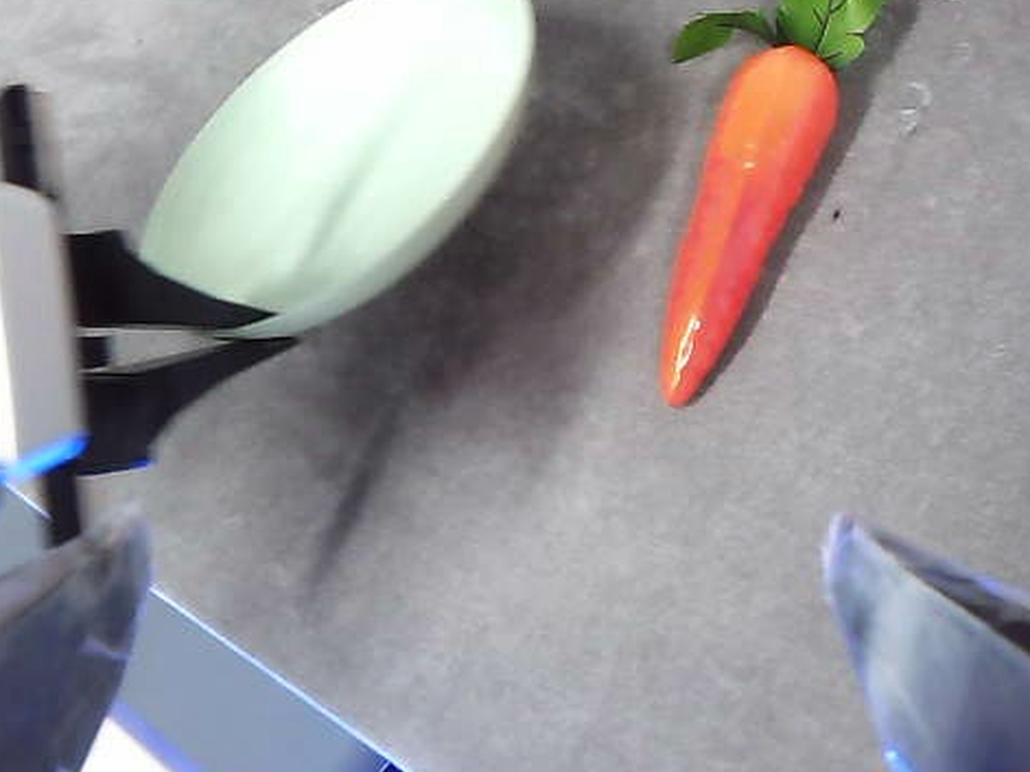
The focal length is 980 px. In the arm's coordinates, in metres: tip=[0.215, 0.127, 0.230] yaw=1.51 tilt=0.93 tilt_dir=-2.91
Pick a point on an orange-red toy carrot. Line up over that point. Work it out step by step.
Orange-red toy carrot: pixel (740, 213)
Spot straight below the gripper: (736, 750)
Error right in the image ≈ 0.026 m
Error up in the image ≈ 0.179 m
Image right, in the arm's axes = (cos(yaw), sin(yaw)) = (cos(1.51), sin(1.51)) = (0.061, 0.998)
Image up, in the arm's axes = (-sin(yaw), cos(yaw)) = (-0.998, 0.061)
Move = error right · image right + error up · image up = 0.026 · (0.061, 0.998) + 0.179 · (-0.998, 0.061) = (-0.177, 0.037) m
New position = tip + move = (0.215, 0.127) + (-0.177, 0.037) = (0.038, 0.164) m
Length of the move = √((-0.177)² + 0.037²) = 0.181 m
Lined up already (within 0.02 m)? 0.181 ≥ 0.02, so no
